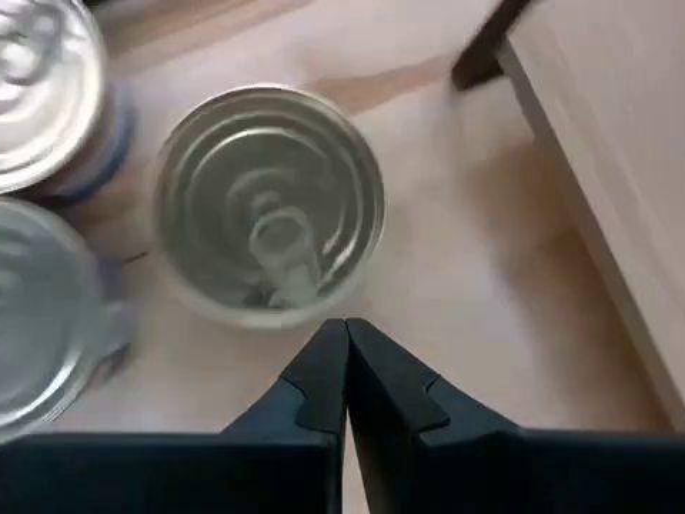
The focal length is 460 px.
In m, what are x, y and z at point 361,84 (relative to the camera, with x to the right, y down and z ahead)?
(0.008, -0.076, 0.207)

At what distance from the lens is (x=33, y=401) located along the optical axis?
14.0 cm

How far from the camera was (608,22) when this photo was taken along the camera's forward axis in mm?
177

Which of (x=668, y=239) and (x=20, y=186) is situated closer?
(x=20, y=186)

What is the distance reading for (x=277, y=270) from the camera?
0.157 meters

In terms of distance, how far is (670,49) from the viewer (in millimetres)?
178

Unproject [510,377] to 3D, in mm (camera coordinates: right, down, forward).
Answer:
(72, 53, 206)

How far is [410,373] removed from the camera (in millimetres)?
77

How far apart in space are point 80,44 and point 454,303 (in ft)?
0.575

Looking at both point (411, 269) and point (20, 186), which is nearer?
point (20, 186)

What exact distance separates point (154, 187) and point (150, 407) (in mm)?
95

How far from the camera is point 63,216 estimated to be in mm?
186

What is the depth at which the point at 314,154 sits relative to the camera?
0.160m

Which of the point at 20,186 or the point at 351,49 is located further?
the point at 351,49

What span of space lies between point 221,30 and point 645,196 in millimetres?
182

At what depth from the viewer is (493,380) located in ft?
0.674

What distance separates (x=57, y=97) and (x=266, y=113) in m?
0.071

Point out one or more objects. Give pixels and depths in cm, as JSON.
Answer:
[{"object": "silver-lidded tin", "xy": [270, 203], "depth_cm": 15.9}]
